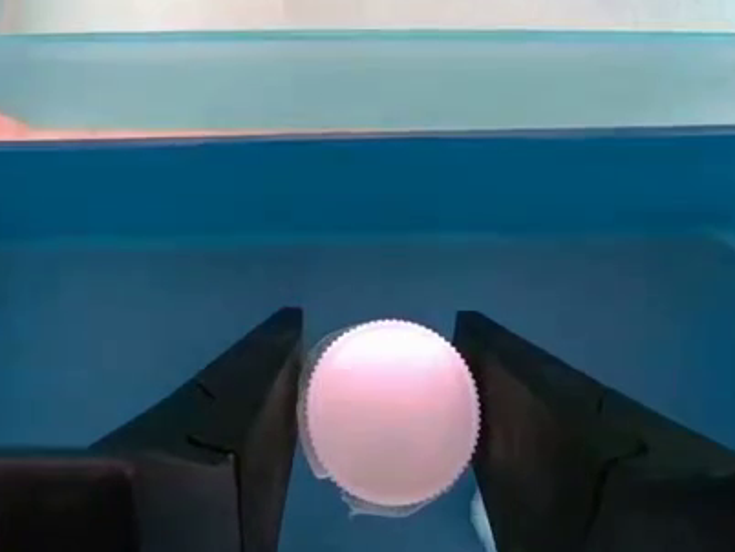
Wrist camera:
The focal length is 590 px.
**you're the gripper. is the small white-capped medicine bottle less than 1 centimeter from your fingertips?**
no

